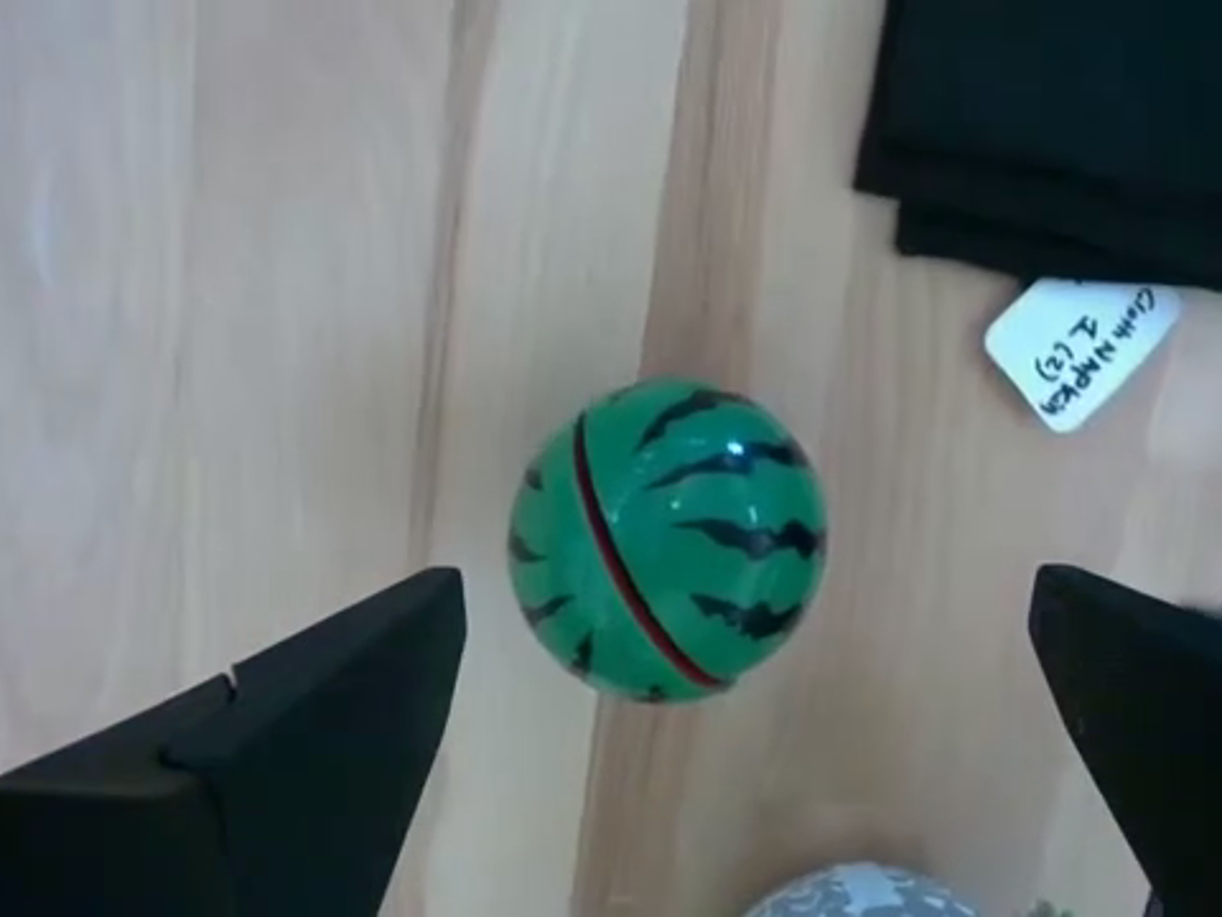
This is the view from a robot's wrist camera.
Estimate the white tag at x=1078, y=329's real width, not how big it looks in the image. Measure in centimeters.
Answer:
3.6
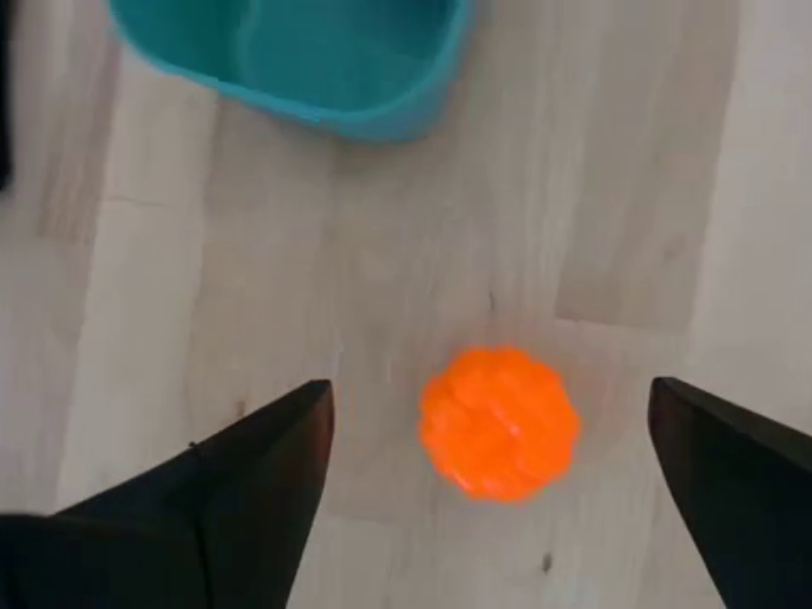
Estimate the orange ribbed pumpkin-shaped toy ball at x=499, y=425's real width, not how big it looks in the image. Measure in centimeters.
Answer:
5.3
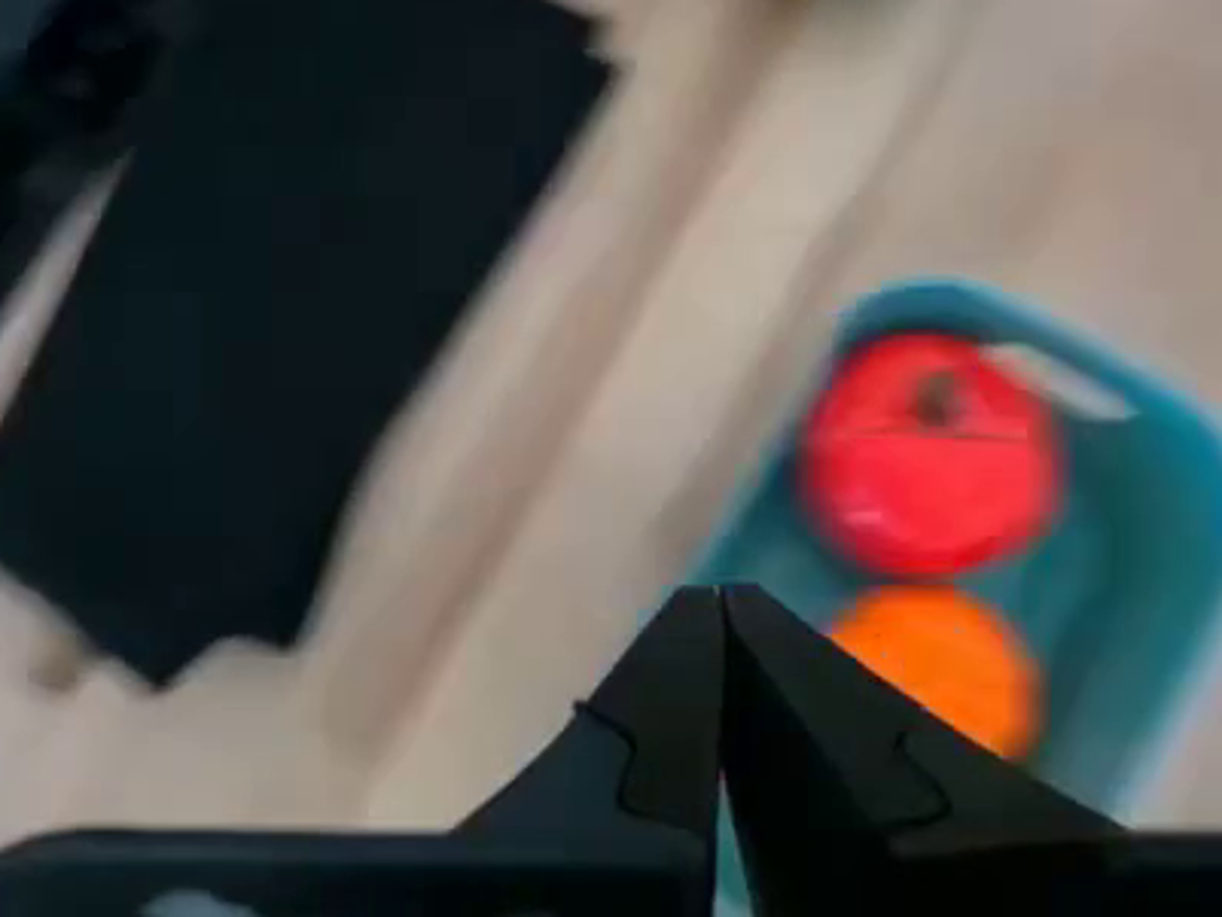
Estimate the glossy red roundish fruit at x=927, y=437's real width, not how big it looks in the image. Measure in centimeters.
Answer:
6.3
